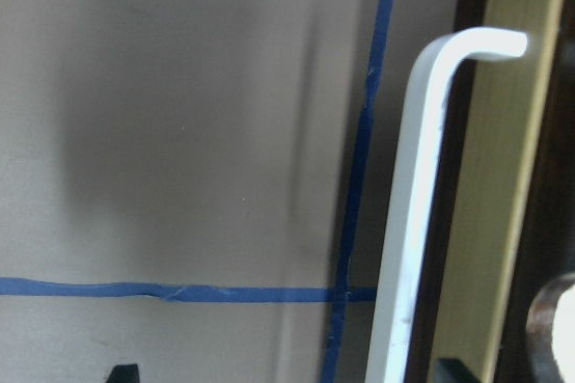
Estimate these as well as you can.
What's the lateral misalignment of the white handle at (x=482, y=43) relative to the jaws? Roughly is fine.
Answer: 7 centimetres to the right
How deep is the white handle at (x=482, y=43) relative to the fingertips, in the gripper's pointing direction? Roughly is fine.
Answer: 3 centimetres
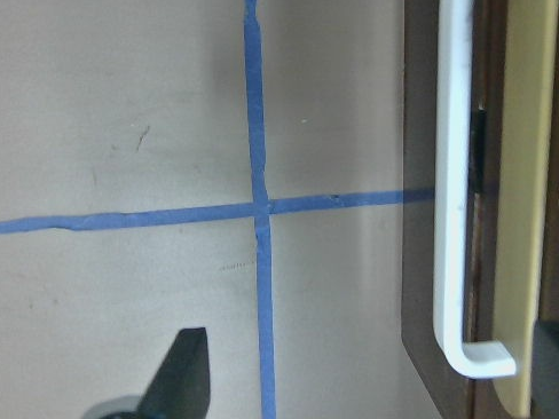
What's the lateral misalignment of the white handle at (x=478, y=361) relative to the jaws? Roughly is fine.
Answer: 5 centimetres to the right
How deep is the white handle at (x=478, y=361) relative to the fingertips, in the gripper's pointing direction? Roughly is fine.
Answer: 6 centimetres
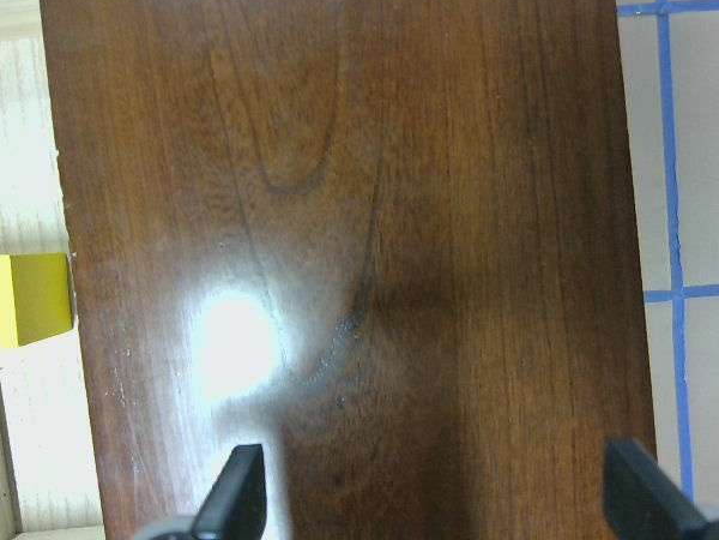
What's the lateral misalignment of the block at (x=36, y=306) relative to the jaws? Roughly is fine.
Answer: 21 centimetres to the left
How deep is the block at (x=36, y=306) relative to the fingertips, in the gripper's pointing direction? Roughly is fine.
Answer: 15 centimetres
